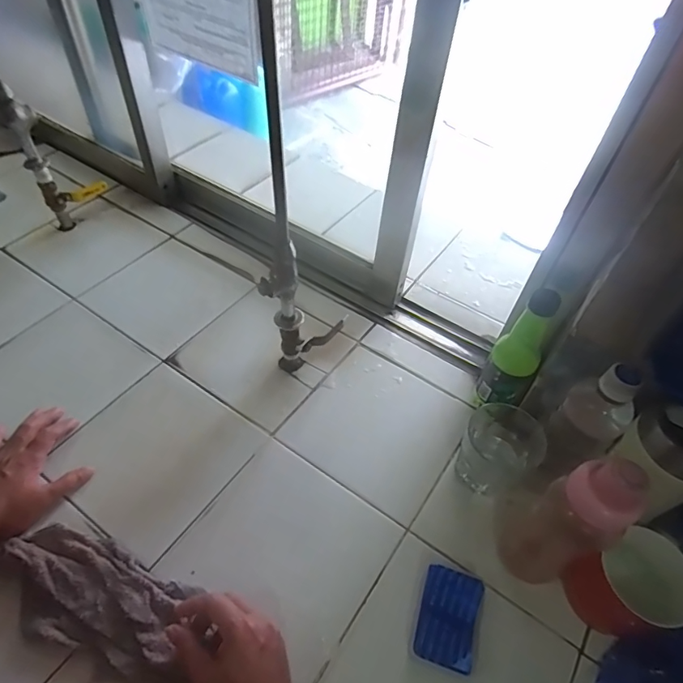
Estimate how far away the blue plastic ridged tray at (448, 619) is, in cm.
46.4
